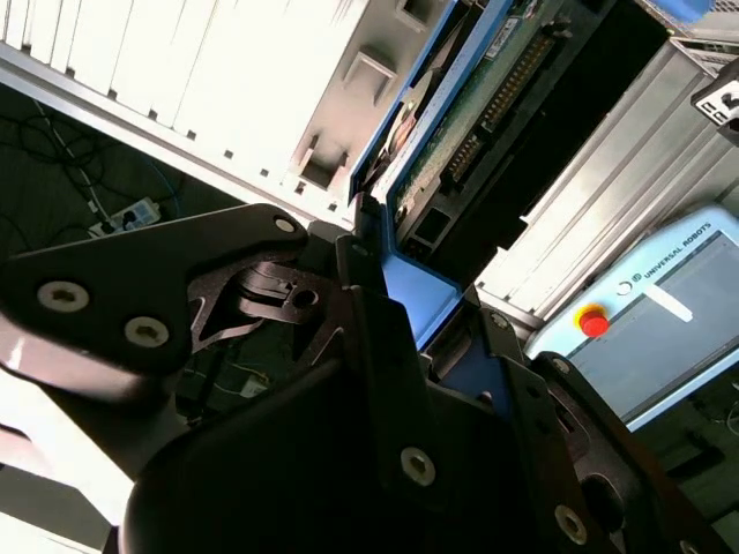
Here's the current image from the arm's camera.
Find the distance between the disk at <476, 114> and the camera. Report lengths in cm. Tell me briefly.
In this image, the depth of the disk at <476, 114> is roughly 12.1cm.
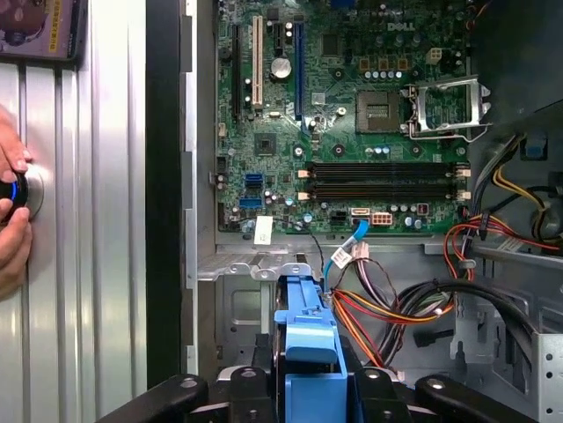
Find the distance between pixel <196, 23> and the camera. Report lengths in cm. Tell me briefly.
In this image, the depth of pixel <196, 23> is roughly 19.5cm.
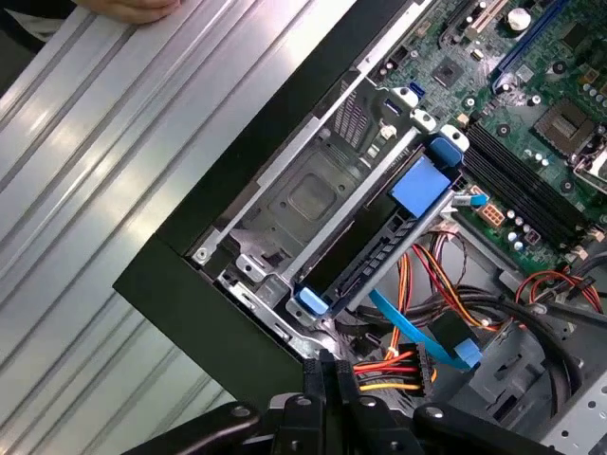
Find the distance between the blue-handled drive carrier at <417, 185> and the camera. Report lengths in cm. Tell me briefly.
In this image, the depth of the blue-handled drive carrier at <417, 185> is roughly 19.8cm.
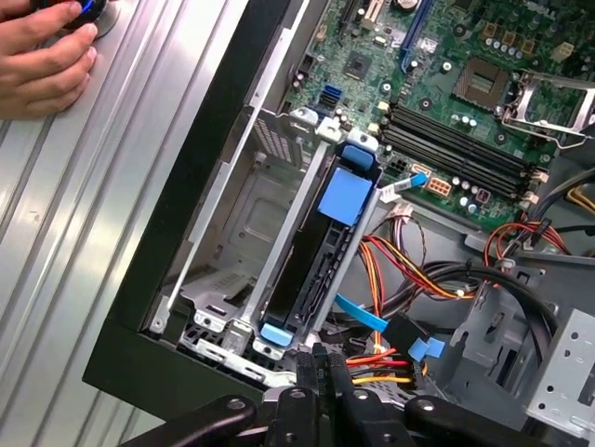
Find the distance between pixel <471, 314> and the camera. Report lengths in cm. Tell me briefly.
In this image, the depth of pixel <471, 314> is roughly 29.4cm.
